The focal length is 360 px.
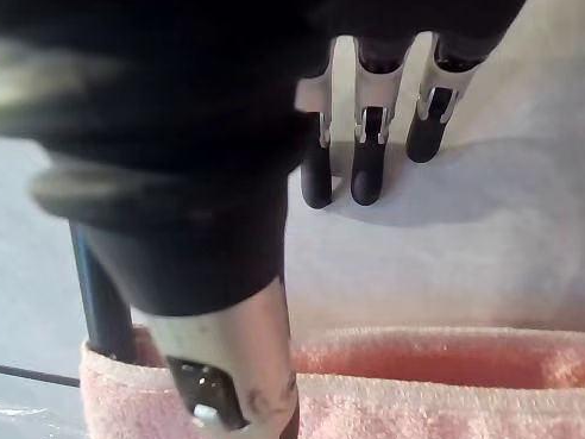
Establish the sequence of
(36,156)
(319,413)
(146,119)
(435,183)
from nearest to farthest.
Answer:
1. (146,119)
2. (319,413)
3. (435,183)
4. (36,156)

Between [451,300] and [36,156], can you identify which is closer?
[451,300]

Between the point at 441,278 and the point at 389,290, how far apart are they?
24 mm

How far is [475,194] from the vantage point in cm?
14.9

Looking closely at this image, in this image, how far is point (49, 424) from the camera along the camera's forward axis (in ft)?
0.820

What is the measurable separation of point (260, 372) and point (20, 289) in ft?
0.761

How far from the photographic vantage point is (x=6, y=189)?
22.2cm

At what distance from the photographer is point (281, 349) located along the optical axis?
0.238 feet

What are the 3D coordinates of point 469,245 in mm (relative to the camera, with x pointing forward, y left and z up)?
(152, -77, -11)

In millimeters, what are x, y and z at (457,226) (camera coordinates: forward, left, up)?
(152, -72, -3)

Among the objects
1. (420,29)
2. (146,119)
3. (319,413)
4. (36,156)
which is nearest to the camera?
(146,119)

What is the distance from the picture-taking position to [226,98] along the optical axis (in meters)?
0.046

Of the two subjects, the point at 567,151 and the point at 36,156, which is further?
the point at 36,156

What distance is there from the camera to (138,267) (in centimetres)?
5.3

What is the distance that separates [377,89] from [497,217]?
7.6cm

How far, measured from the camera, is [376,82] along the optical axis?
0.394 feet

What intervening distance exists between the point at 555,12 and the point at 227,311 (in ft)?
0.515

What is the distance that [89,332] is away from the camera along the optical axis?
0.130 metres

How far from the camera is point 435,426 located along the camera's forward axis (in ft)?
0.388

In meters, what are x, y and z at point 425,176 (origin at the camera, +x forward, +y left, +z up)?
(0.154, -0.057, 0.019)

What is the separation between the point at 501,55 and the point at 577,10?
0.092 feet

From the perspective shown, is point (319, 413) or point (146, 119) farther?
point (319, 413)

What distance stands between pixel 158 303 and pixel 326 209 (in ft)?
0.389
